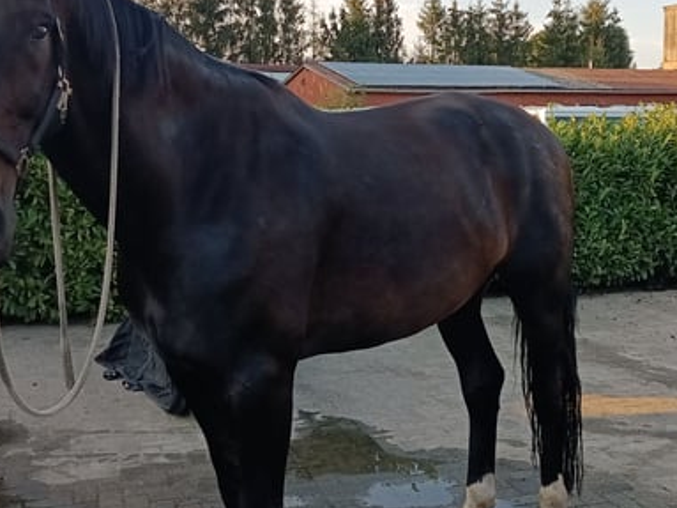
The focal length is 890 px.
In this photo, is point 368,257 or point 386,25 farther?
point 386,25

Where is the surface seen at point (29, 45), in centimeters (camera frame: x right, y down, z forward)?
(-71, -48, 210)

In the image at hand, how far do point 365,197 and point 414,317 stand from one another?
485 mm

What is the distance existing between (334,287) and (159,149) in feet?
2.32

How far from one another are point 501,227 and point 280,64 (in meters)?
40.4

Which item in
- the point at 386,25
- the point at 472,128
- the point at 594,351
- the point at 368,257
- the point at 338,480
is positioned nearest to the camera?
the point at 368,257

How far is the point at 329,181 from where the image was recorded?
285 centimetres

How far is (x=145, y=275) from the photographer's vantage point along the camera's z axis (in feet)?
8.71

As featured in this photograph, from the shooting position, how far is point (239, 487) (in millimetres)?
2853

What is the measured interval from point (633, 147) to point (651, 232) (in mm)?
1027

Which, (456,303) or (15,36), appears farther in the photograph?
(456,303)

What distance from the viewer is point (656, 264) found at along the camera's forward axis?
10364 millimetres

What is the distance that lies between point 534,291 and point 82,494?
2.44 m

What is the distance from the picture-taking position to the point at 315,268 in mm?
2803

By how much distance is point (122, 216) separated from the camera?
266cm

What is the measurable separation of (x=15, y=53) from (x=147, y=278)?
0.80 meters

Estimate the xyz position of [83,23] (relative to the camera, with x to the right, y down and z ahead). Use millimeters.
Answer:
(-670, -610, 2414)

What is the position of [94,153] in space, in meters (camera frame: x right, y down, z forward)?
(-0.67, -0.28, 2.54)

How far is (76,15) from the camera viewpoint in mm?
2393

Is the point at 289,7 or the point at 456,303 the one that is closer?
the point at 456,303

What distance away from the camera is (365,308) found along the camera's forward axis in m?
2.98

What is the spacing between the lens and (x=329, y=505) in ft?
14.0

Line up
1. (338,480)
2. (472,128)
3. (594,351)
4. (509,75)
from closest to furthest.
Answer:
1. (472,128)
2. (338,480)
3. (594,351)
4. (509,75)
